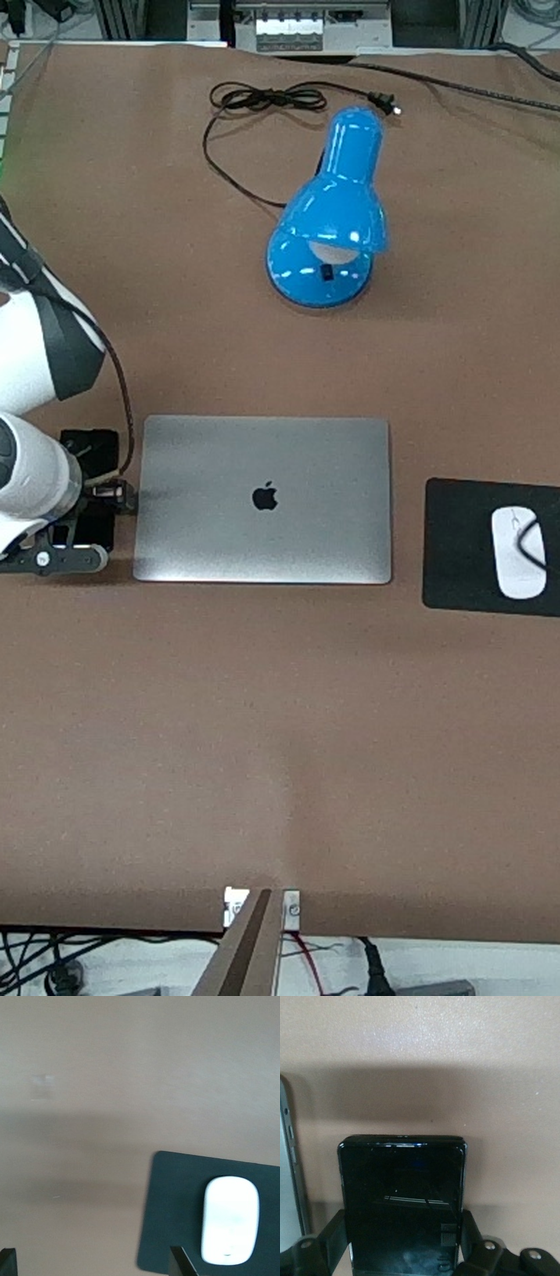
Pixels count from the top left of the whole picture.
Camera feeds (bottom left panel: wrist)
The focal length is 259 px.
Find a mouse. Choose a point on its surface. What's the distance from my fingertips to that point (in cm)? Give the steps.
Where the fingertips would meet: at (94, 1252), depth: about 16.4 cm
Mouse: at (230, 1220), depth: about 29.2 cm
Ahead = object depth - fingertip depth = 29.2 - 16.4 = 12.8 cm
Right of the fingertips: about 14.7 cm
Down from the fingertips: about 1.3 cm
Distance = sqrt(ahead^2 + right^2 + down^2) = sqrt(12.8^2 + 14.7^2 + 1.3^2) = 19.5 cm
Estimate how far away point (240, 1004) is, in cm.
26.7
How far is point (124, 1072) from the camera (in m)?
0.293
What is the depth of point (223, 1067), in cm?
28.1
